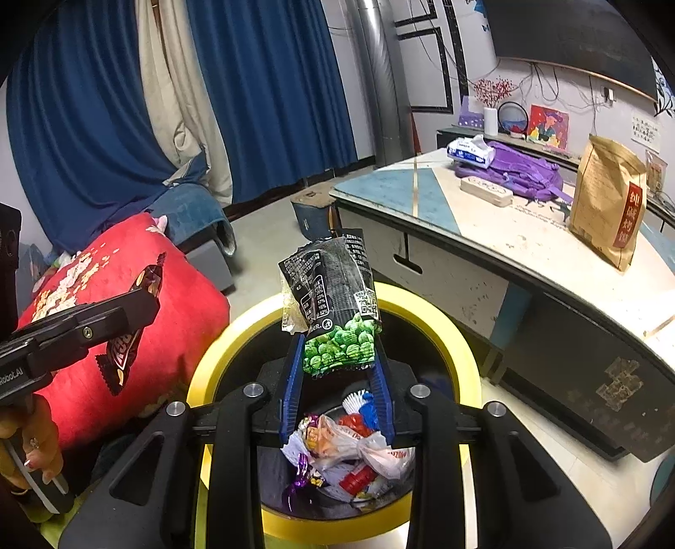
In camera coordinates, the surface at column 459, row 258 has a depth of 20 inches.
In camera coordinates, the surface at column 441, row 252 has a depth of 22 inches.
In camera coordinates, the surface at column 532, row 162 has a depth of 25 inches.
In camera coordinates, the surface at column 133, row 280 has a depth of 11 inches.
In camera coordinates, the surface at column 346, row 158 has a depth of 84 inches.
In camera coordinates, the surface at column 270, row 389 has a depth of 3 inches.
The surface at column 378, row 103 has a depth from the camera of 71 inches.
